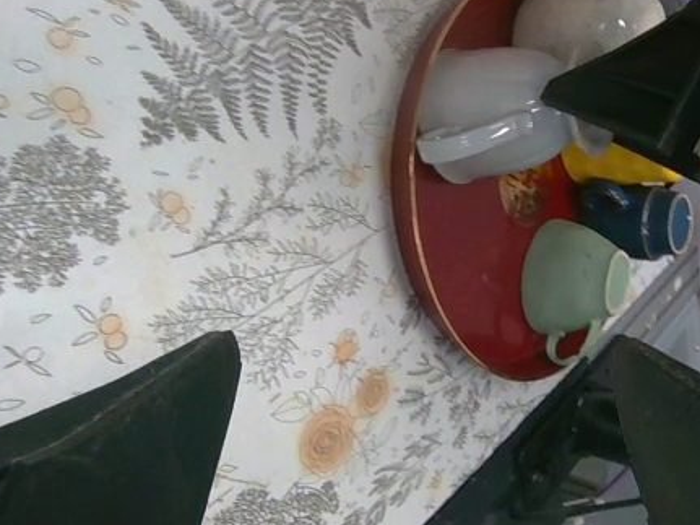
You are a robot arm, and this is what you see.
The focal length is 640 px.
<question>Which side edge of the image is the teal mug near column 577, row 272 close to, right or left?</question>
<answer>Right.</answer>
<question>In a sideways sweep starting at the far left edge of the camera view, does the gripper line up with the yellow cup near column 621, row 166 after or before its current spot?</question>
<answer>After.</answer>
